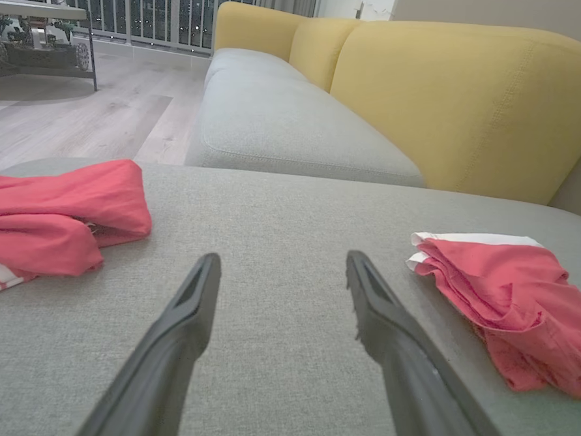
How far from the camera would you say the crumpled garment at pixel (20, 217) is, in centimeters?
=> 22.1 centimeters
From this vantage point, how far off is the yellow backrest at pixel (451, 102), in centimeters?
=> 73.7 centimeters
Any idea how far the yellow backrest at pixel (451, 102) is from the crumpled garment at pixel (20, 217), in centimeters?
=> 81.2 centimeters
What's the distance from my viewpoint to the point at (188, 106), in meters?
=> 1.944 meters
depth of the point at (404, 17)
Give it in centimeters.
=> 149.8 centimeters
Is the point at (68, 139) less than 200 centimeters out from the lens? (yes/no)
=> yes
